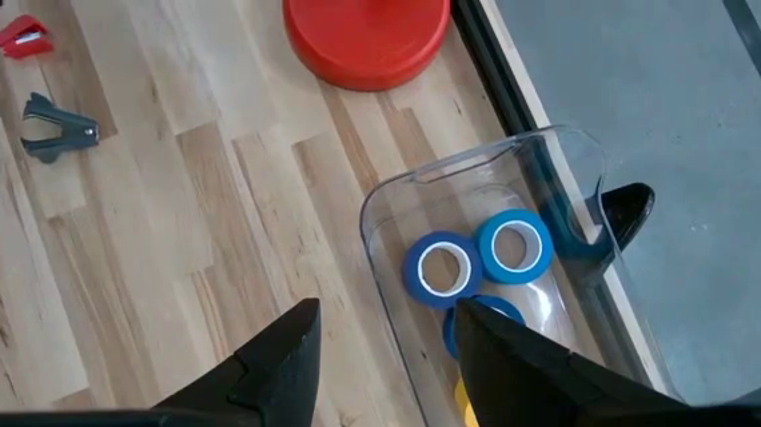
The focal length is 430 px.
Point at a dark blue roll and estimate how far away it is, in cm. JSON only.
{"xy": [441, 240], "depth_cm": 34.7}
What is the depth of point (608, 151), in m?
1.292
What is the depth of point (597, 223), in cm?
36.0
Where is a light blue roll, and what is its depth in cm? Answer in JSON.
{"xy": [521, 220], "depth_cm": 35.2}
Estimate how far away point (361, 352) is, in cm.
36.3
